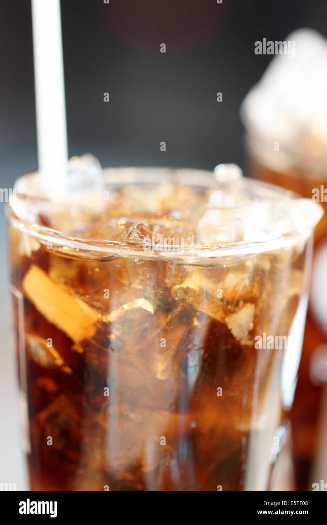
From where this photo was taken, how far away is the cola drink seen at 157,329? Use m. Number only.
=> 0.214
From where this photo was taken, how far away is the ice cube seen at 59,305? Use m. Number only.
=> 0.221
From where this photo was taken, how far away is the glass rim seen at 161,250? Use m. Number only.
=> 0.207
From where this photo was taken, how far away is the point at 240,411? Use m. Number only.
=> 0.226
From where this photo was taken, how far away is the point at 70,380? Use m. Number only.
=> 0.225
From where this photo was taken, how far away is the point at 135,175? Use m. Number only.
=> 0.282
